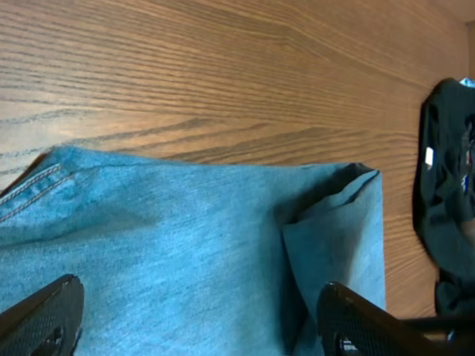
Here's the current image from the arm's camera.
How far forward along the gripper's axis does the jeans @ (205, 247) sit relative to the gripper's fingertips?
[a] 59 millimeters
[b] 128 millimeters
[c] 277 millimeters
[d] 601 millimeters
[b] 128 millimeters

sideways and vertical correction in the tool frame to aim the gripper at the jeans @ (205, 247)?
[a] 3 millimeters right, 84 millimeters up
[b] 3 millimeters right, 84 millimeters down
[b] 3 millimeters right, 84 millimeters down

